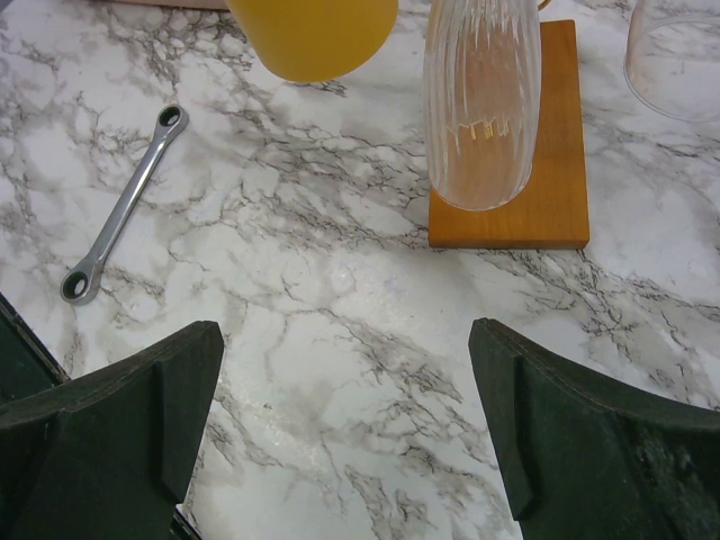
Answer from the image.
side shift to align with the steel wrench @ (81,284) - 27.5 cm left
the steel wrench observed depth - 43.9 cm
